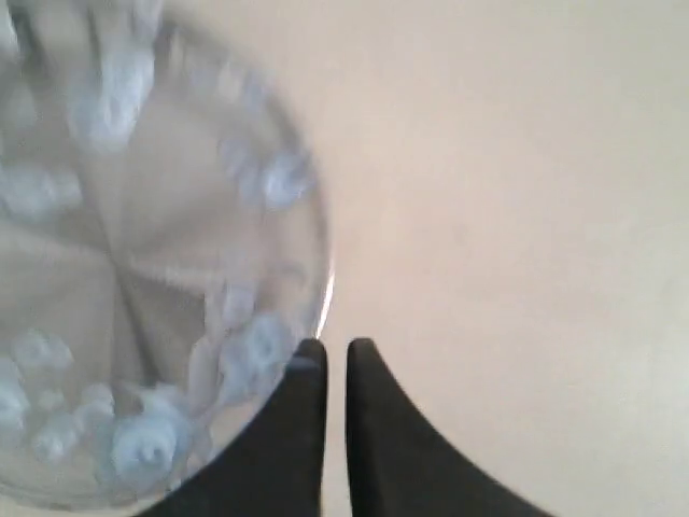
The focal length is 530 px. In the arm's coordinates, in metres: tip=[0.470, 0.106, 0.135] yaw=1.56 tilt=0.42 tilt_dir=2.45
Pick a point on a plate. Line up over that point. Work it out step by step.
Plate: pixel (139, 269)
Where the gripper would land: (255, 288)
Offset right in the image ≈ -0.054 m
Offset up in the image ≈ 0.010 m
Image right, in the arm's axes = (cos(yaw), sin(yaw)) = (cos(1.56), sin(1.56)) = (0.011, 1.000)
Image up, in the arm's axes = (-sin(yaw), cos(yaw)) = (-1.000, 0.011)
Move = offset right × image right + offset up × image up = -0.054 × (0.011, 1.000) + 0.010 × (-1.000, 0.011) = (-0.011, -0.054) m
New position = tip + move = (0.470, 0.106) + (-0.011, -0.054) = (0.459, 0.052) m
Distance to move = √((-0.011)² + (-0.054)²) = 0.055 m
Already lined up (within 0.02 m)? 0.055 ≥ 0.02, so no
